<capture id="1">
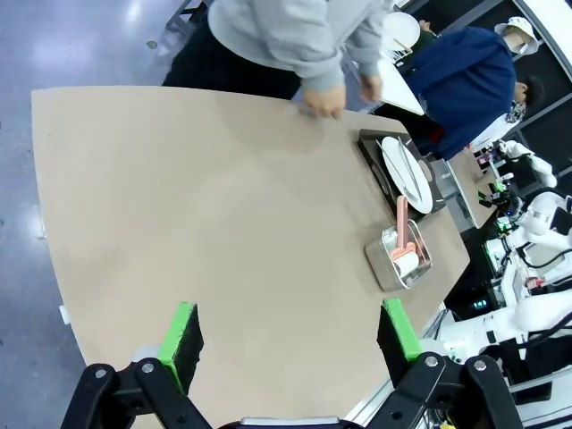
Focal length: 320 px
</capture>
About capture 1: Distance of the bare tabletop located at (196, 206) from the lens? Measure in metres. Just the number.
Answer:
0.430
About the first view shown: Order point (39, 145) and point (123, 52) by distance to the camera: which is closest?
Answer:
point (39, 145)
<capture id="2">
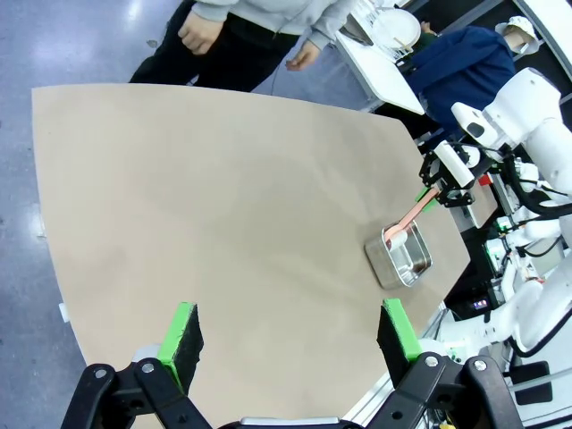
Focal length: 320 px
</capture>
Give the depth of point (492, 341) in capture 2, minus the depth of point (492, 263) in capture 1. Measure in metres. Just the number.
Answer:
-0.904
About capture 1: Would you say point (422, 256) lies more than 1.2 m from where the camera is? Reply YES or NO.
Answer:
NO
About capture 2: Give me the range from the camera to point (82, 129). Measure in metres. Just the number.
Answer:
0.355
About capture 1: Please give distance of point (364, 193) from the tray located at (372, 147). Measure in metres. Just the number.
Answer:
0.175
